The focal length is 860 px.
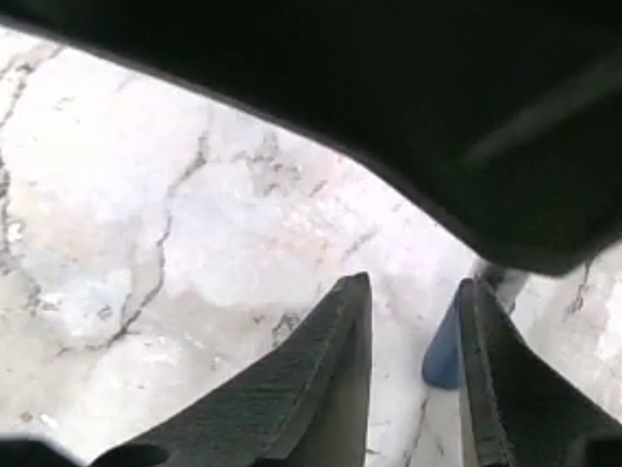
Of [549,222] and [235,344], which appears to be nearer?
[549,222]

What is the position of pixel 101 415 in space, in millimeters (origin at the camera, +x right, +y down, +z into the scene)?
(-45, 40, 200)

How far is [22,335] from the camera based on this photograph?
0.206m

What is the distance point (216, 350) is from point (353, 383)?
8.1cm

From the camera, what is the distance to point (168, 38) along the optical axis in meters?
0.065

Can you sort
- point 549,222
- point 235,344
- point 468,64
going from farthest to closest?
point 235,344, point 549,222, point 468,64

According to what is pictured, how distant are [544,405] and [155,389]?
0.127 metres

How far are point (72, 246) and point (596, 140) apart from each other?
0.496ft

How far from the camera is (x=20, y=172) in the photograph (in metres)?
0.216

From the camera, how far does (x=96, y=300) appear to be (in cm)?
20.7

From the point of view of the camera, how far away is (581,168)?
9.0 centimetres

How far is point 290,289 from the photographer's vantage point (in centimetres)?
20.4

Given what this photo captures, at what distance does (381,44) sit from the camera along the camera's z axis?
0.076 m

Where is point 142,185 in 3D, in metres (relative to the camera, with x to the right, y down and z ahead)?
(-0.040, -0.012, 0.213)

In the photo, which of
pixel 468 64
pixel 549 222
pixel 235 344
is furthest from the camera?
pixel 235 344

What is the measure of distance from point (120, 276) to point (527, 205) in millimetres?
129

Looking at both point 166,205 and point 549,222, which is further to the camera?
point 166,205

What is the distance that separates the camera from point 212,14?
67 mm

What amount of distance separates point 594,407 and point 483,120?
0.109 feet

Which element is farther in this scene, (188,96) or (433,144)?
(188,96)

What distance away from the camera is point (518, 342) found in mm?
110

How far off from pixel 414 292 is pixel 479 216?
0.332ft

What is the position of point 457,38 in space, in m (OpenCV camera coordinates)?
(0.013, -0.017, 0.073)
